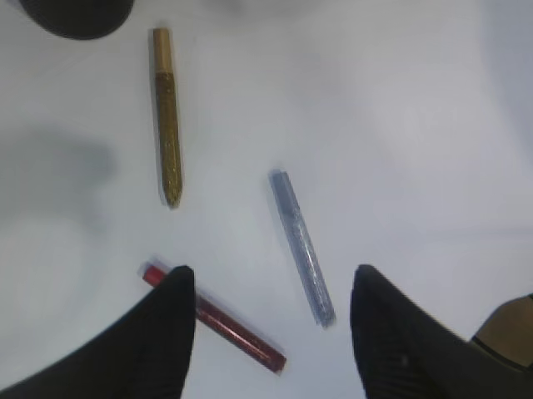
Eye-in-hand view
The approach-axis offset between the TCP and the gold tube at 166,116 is 197 millimetres.
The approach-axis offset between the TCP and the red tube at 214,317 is 151 millimetres.
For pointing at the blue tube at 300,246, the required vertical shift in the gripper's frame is down.
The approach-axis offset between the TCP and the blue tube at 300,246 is 192 millimetres.
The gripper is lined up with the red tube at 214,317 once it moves 42 millimetres to the left and 130 millimetres down.
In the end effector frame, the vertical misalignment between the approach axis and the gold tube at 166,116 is 12 millimetres up.
